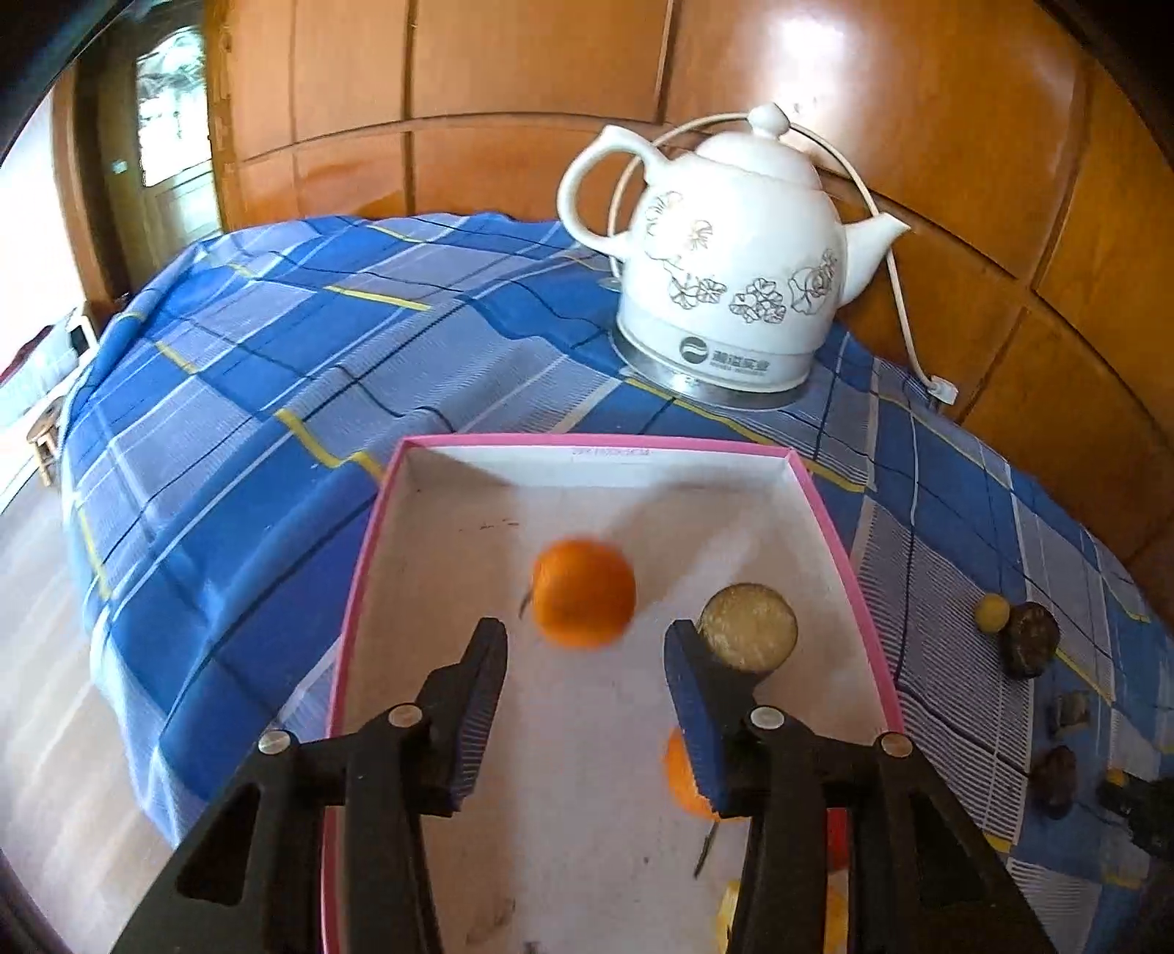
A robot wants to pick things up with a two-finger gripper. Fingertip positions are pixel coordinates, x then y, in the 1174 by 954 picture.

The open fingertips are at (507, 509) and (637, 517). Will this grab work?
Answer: No

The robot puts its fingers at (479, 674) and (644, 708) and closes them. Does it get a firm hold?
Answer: No

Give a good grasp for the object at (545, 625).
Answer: [[503, 605], [654, 616]]

